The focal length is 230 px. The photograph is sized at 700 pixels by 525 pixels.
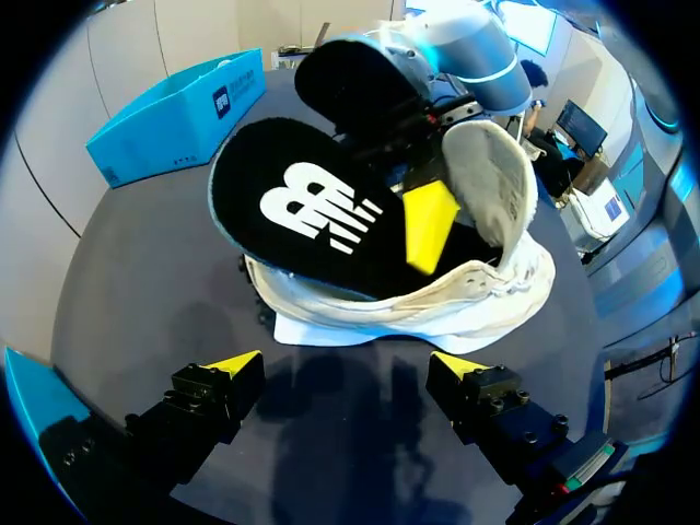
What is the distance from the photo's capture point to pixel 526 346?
187 mm

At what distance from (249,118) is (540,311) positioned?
592 millimetres

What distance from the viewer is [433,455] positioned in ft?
0.458

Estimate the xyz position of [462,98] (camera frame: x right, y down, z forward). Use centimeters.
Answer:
(7.0, -10.4, 10.1)

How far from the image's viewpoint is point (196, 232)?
0.234m

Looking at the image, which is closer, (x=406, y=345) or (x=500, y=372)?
(x=500, y=372)

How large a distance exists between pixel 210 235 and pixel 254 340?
136 mm

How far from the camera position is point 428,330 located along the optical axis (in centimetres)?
14.5

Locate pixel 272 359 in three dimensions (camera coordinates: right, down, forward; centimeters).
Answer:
(-6.3, 7.7, 17.7)

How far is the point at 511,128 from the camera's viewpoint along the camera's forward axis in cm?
114.1

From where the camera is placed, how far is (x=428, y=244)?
0.103m

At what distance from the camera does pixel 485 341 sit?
0.175 metres

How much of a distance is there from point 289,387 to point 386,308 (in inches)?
4.65

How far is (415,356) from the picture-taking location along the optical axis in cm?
18.4

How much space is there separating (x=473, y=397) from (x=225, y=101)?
1.630ft

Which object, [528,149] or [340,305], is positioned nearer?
[340,305]

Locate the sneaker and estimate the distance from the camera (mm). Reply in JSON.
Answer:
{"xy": [436, 300], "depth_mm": 107}

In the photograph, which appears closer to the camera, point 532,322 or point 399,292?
point 399,292
